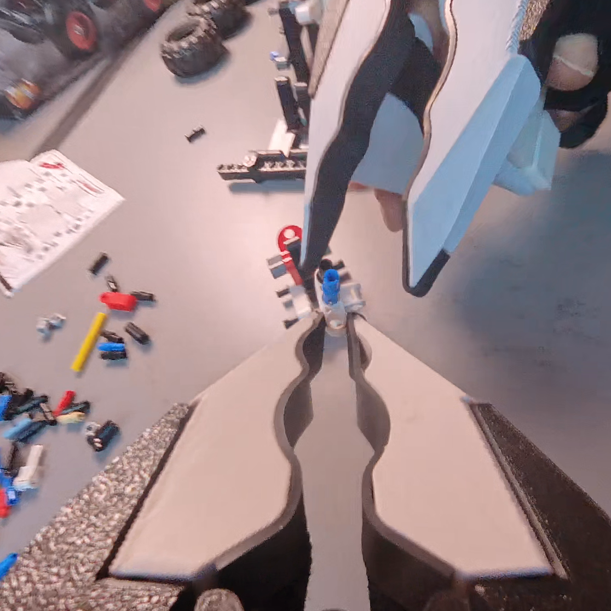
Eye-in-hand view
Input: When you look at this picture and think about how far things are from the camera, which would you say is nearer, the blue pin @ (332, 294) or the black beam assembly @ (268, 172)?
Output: blue pin
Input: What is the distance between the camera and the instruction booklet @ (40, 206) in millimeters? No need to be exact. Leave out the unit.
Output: 388
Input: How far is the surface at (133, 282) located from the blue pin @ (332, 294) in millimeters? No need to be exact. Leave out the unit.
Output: 197
